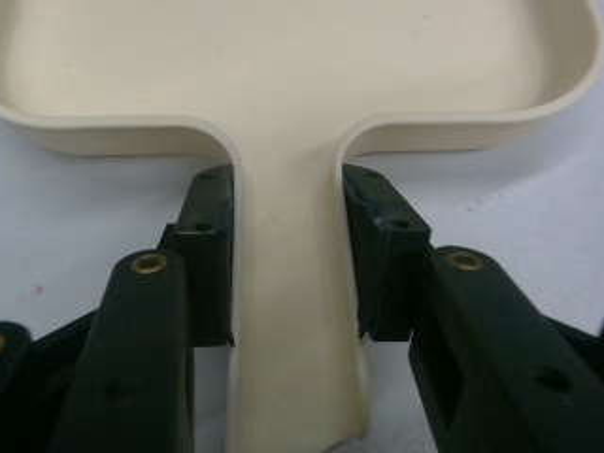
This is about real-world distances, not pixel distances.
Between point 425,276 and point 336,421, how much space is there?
0.039m

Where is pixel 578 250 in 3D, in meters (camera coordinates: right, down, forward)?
(0.073, 0.006, 0.115)

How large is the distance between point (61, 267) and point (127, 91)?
2.07 inches

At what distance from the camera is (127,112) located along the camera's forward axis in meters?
0.111

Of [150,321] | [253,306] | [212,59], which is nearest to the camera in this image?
[150,321]

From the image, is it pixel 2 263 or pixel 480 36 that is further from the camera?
pixel 480 36

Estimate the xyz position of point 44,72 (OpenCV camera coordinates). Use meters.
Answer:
(-0.076, -0.046, 0.114)

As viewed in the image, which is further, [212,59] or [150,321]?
[212,59]

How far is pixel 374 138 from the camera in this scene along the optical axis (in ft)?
0.336

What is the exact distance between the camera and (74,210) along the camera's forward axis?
11.0 cm

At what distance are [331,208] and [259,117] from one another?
0.033 metres

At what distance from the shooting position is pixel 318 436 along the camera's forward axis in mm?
88

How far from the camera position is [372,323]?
8.0cm

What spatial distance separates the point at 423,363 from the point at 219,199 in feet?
0.161

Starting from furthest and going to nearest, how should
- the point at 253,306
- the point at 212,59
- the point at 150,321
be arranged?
the point at 212,59, the point at 253,306, the point at 150,321

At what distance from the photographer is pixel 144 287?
0.200ft

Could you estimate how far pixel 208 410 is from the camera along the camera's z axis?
9.0 cm

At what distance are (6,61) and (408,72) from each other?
11.7cm

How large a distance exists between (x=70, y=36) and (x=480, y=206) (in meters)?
0.131

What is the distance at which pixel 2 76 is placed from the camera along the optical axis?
0.110 meters

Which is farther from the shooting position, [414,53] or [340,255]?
[414,53]

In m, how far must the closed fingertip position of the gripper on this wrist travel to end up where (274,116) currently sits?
0.026

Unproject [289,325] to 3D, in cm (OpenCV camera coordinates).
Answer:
(-0.3, 2.3, 9.5)

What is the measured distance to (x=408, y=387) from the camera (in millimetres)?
92

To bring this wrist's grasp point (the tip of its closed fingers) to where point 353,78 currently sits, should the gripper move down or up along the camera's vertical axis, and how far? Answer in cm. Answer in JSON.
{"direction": "up", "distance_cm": 3.8}

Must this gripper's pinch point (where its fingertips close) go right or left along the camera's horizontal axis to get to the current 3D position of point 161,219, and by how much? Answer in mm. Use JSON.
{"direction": "left", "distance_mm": 33}

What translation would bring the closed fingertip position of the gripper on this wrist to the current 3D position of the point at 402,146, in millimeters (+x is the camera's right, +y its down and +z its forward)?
(31, -16, 0)
